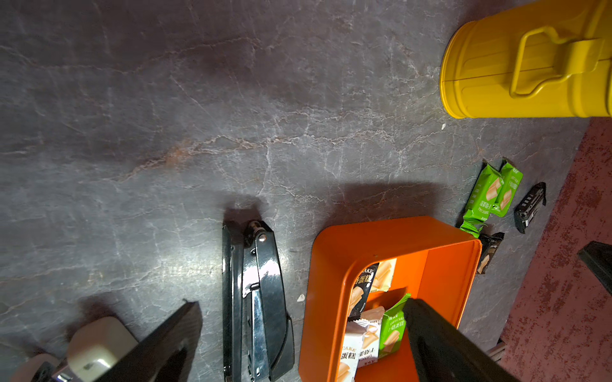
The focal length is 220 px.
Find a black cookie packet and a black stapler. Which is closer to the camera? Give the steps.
Black cookie packet: pixel (534, 199), depth ~ 38.8 cm
Black stapler: pixel (253, 288), depth ~ 16.4 cm
Comparison: 16.4 < 38.8
Closer to the camera: black stapler
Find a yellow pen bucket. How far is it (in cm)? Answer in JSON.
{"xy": [528, 61], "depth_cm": 16.4}
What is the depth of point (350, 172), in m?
0.208
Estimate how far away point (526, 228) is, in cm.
43.7
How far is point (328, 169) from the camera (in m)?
0.197
